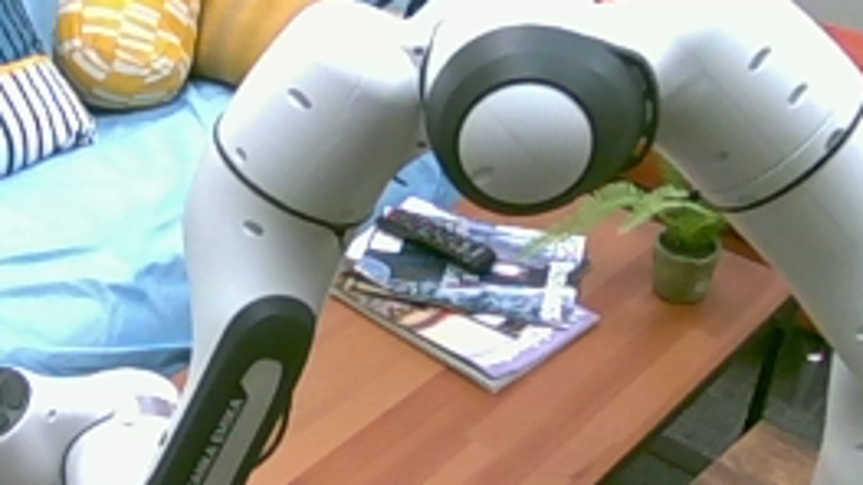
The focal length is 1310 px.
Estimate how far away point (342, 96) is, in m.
0.738
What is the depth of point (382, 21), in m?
0.757
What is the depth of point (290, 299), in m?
0.792
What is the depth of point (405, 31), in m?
0.762
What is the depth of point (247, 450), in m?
0.829
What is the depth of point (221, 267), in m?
0.791
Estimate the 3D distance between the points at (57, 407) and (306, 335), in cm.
19.8
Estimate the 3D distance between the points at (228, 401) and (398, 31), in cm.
24.3
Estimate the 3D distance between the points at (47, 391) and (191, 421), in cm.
13.6
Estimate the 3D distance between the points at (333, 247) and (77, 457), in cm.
24.6
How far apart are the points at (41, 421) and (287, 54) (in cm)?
30.4
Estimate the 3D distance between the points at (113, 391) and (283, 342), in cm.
17.9
